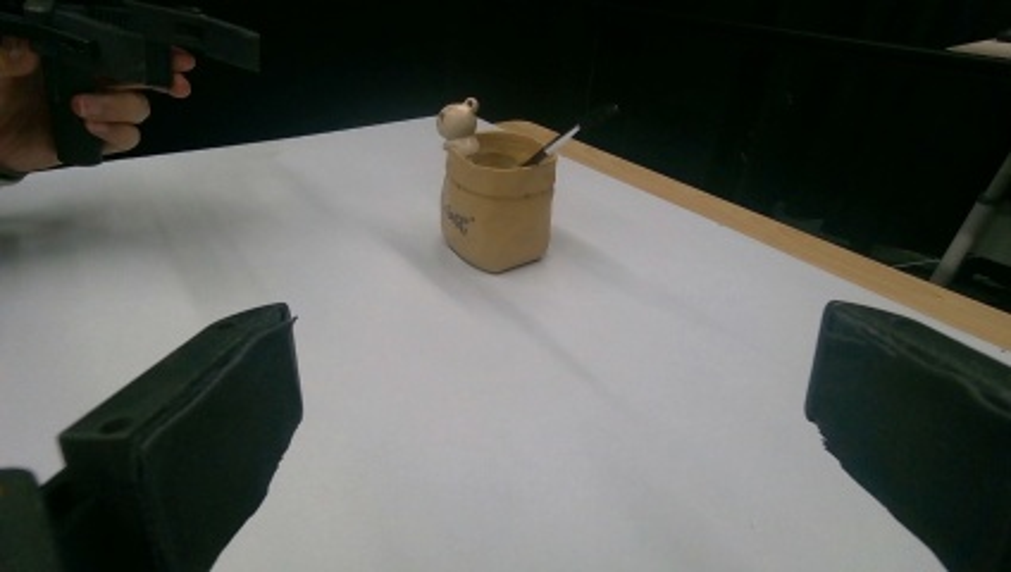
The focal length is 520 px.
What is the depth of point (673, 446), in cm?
24.3
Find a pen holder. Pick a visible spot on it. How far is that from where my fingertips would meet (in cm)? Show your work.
Where the fingertips would meet: pixel (545, 316), depth ≈ 11.2 cm
Pen holder: pixel (497, 191), depth ≈ 32.7 cm
Ahead = object depth - fingertip depth = 32.7 - 11.2 = 21.5 cm
Right of the fingertips ≈ -1.4 cm
Down from the fingertips ≈ -6.6 cm
Distance = √(ahead² + right² + down²) = √(21.5² + (-1.4)² + (-6.6)²) = 22.5 cm
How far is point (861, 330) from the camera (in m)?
0.072
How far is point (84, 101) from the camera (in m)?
0.316
